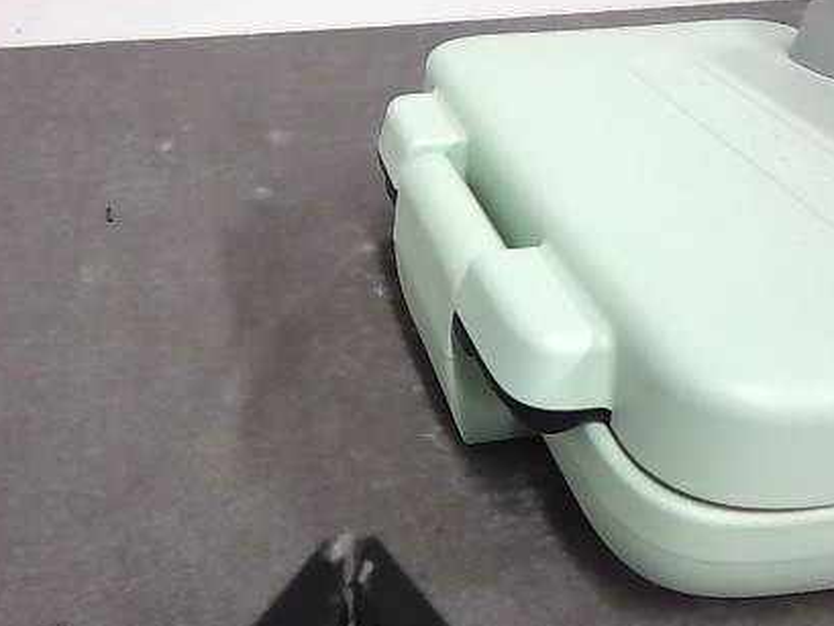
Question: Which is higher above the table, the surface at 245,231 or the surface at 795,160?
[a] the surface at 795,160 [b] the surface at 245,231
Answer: a

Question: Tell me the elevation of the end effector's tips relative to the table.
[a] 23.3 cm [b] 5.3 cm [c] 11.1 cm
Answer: c

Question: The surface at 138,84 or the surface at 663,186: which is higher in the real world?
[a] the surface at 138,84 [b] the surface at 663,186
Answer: b

